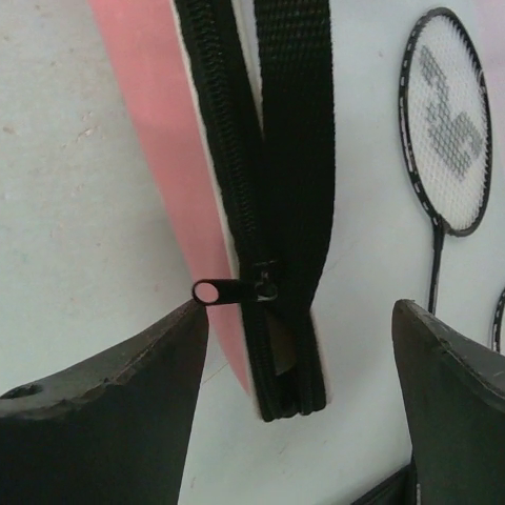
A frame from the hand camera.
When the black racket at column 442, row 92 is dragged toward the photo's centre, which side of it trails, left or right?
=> right
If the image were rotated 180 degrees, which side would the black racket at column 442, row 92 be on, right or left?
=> left
